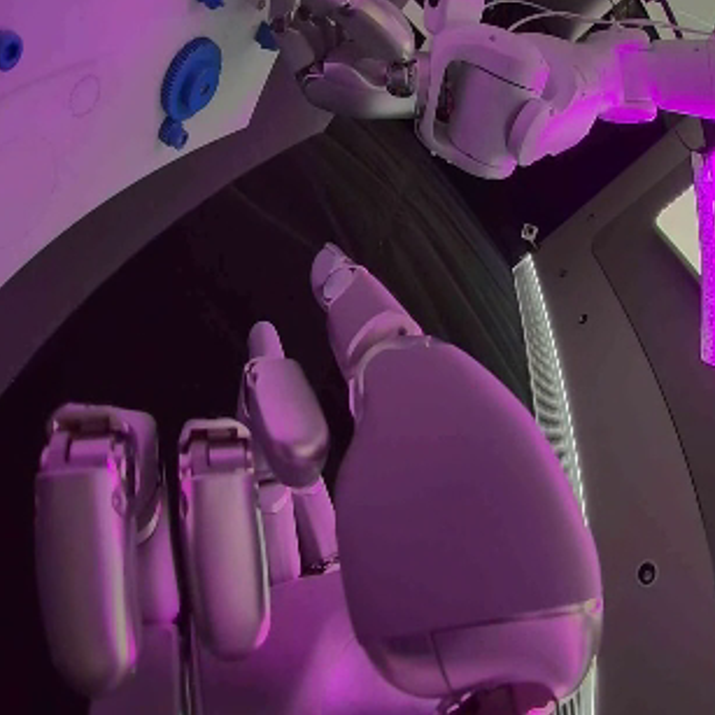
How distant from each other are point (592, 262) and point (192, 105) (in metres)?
2.727

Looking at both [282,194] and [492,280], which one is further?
[492,280]

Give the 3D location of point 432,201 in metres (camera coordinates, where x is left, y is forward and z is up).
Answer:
(-0.511, 2.034, 0.864)

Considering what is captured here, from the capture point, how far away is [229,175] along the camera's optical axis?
17.15 inches

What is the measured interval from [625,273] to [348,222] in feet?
6.527

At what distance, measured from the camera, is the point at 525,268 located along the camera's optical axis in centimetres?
272.1

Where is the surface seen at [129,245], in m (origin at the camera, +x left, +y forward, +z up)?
(0.250, 0.285, 0.104)

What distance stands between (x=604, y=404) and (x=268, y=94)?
1.926 metres

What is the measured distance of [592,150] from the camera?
2210mm

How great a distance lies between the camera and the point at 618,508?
3.636 ft

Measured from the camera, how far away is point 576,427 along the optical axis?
5.057ft

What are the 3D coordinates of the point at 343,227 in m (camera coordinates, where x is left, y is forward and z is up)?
(0.049, 1.089, 0.375)

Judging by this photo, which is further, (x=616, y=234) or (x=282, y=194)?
(x=616, y=234)

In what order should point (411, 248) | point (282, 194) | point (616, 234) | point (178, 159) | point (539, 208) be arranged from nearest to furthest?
1. point (178, 159)
2. point (282, 194)
3. point (411, 248)
4. point (616, 234)
5. point (539, 208)

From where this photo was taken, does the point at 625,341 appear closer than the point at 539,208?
Yes

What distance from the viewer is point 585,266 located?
2075 millimetres

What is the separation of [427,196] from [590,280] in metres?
1.336

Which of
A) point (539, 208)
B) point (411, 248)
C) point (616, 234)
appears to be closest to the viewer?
point (411, 248)

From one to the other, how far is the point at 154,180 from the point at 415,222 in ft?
4.995

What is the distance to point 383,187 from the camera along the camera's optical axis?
1512 mm

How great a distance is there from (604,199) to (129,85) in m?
3.312

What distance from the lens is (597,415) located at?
1459 millimetres

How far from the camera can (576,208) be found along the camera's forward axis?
8.063 feet
